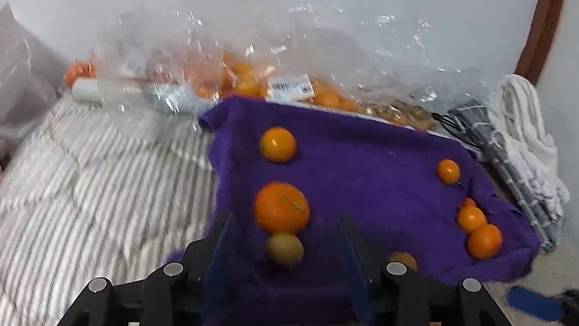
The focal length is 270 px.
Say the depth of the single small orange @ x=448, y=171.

Around 29.1 cm.

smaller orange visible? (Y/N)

Y.

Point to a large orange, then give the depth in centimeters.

x=282, y=207, 17.9 cm

